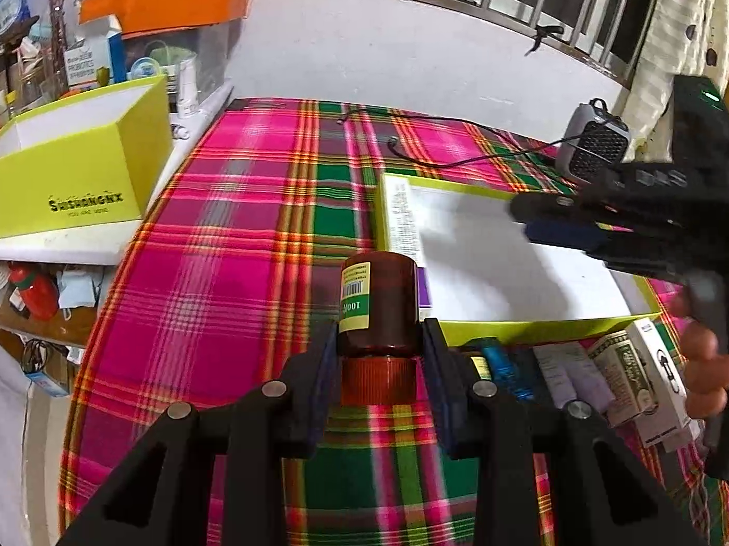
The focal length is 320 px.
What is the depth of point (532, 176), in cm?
43.2
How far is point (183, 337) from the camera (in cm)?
17.2
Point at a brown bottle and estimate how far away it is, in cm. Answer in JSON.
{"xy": [378, 342], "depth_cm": 10.5}
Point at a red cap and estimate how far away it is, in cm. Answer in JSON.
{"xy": [369, 379], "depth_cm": 10.4}
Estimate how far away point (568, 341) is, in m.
0.217
